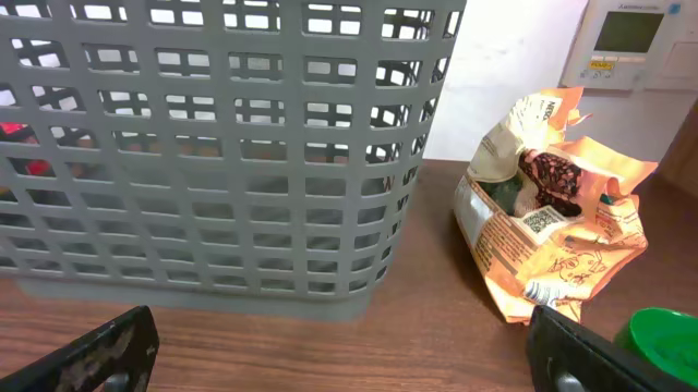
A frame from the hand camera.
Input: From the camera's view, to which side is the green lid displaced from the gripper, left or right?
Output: right
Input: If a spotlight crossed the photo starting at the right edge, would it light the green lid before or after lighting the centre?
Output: before
